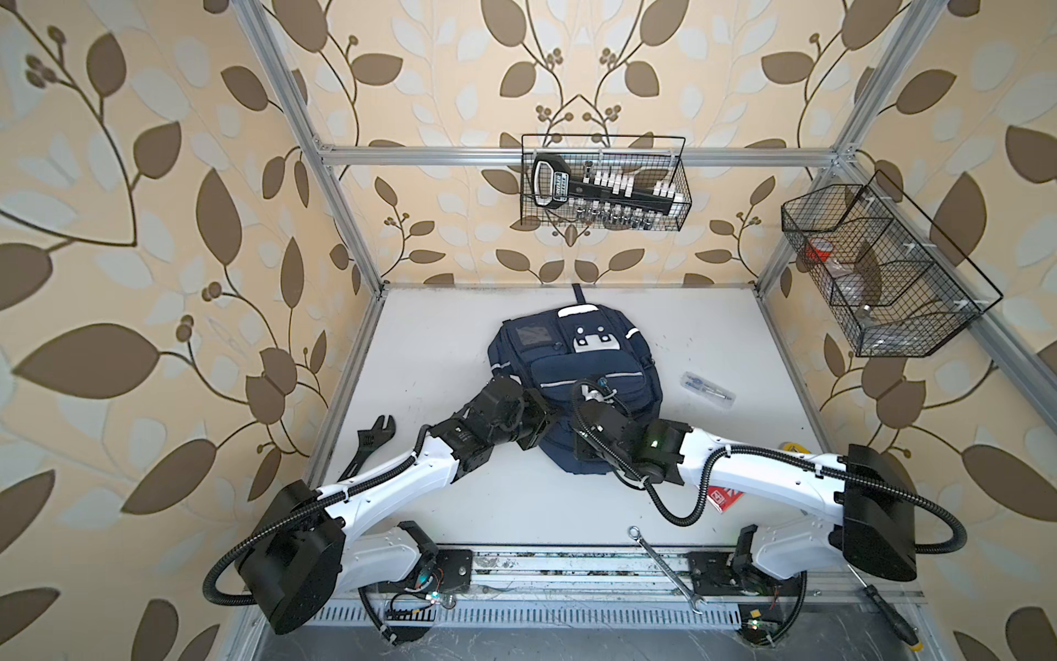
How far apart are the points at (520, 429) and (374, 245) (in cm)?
76.8
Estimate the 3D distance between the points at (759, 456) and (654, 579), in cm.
40.8
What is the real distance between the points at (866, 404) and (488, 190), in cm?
99.1
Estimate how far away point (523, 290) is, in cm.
123.2
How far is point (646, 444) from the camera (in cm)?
57.0
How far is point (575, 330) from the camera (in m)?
1.00
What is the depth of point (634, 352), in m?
1.00
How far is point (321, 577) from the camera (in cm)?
41.6
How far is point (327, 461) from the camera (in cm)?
91.0
